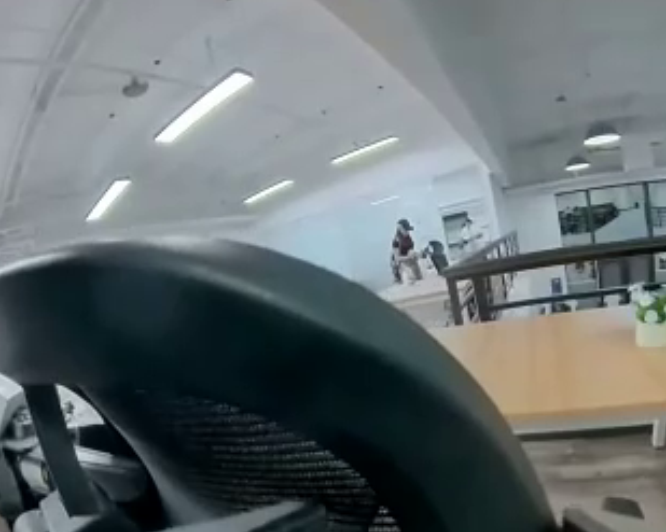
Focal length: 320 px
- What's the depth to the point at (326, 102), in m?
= 5.302
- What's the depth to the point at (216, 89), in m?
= 2.810
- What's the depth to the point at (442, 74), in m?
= 1.938
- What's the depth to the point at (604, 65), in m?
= 3.449
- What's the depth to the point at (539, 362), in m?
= 0.800
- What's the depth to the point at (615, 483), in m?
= 0.848
